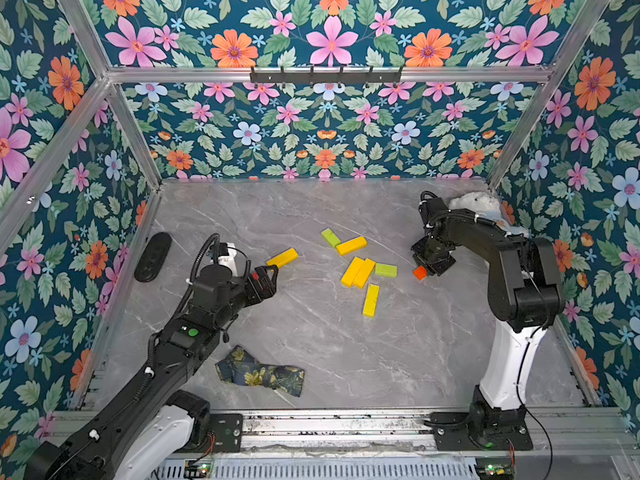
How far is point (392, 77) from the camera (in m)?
0.935
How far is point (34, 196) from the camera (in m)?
0.681
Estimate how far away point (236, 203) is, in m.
1.165
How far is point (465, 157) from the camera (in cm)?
119.6
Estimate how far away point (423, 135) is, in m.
1.124
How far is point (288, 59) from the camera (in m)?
0.933
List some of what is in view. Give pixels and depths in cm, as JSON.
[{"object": "dark floral cloth", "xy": [239, 366], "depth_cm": 80.6}, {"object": "yellow block", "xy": [358, 243], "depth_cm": 105.4}, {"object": "black hook rail", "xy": [282, 77], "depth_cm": 93.5}, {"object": "black oval pad", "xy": [156, 246], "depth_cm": 101.4}]
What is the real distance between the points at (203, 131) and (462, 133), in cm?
81.7
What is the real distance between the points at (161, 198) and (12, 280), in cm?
53.9
